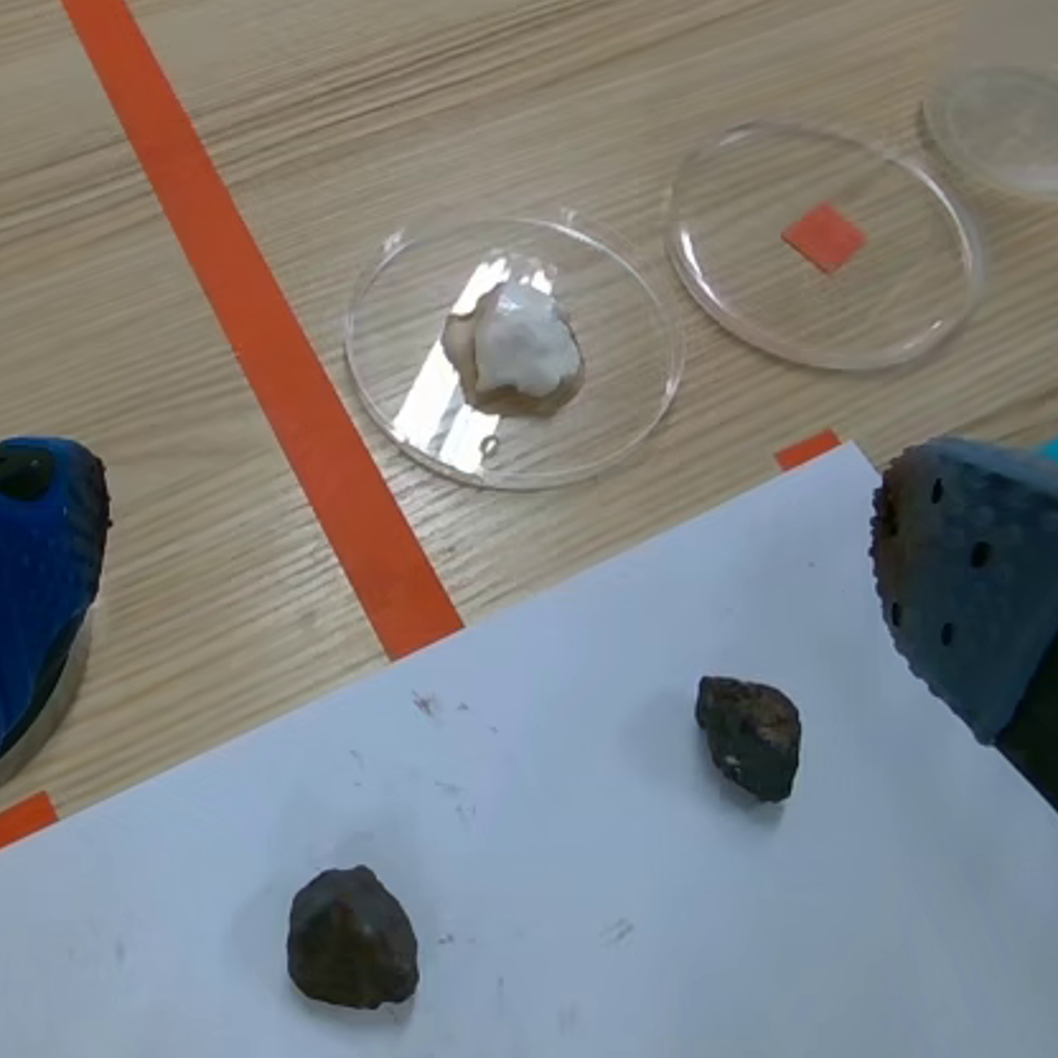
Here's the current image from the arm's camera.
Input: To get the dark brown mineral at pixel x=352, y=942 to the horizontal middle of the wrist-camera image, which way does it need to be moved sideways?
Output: right
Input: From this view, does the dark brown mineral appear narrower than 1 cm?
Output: no
